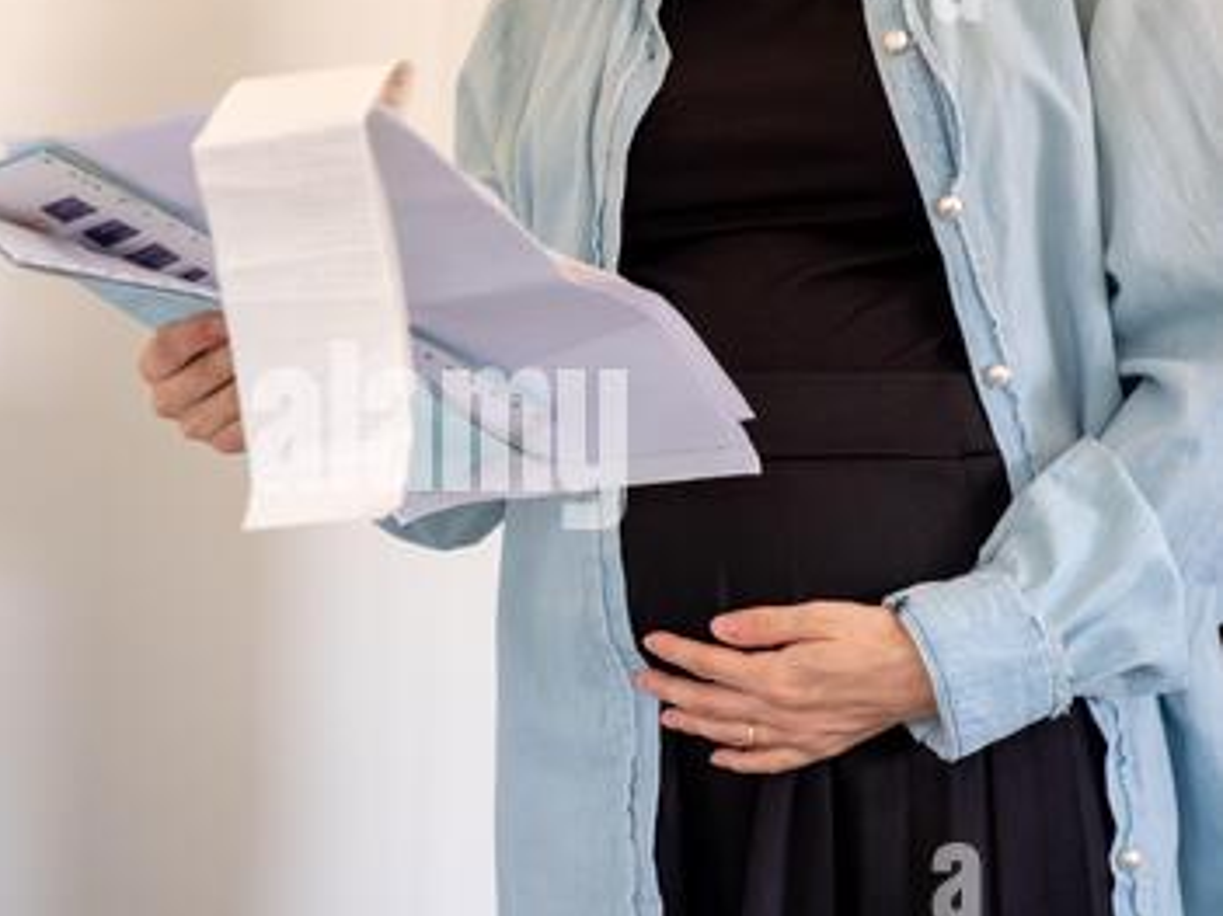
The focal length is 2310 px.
Query: The denim cuff: how wide? Reply in plain English.
Result: The denim cuff is roughly 0.10 m across.
Query: Tell me how far into the scene the denim cuff sits, measured from the camera. Reply in plain English.
Result: The camera depth at the denim cuff is 1.34 m.
